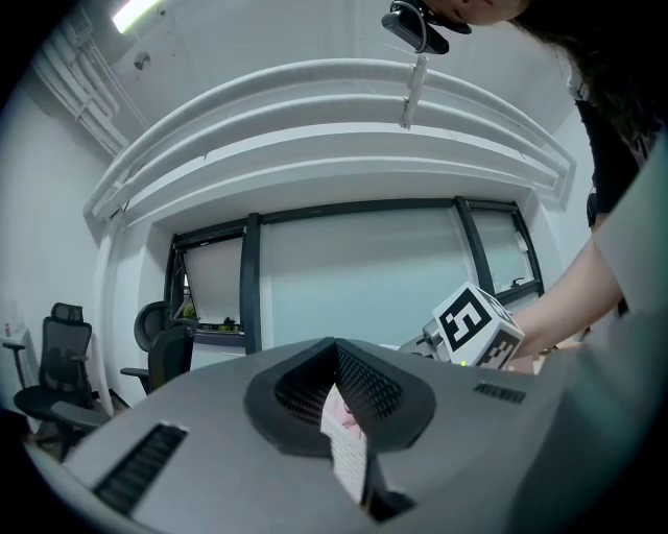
The actual distance between pixel 430,218 and pixel 428,144 is close to 0.570 metres.
For pixel 455,288 versus pixel 428,144, closer to the camera is pixel 428,144.
Comparing how far pixel 386,176 and pixel 396,264 are from the camera, the nearer is pixel 386,176.
Pixel 430,218 sits 1.150 metres from the camera.
From the lens, pixel 338,218 is about 1.176 metres away.
The range from the camera to pixel 363,286 is 1.051 metres.
The actual distance between pixel 396,264 and pixel 455,288 is close to 0.510 metres.
Taking depth into account, pixel 386,176 and pixel 338,218 are 0.458 metres apart.
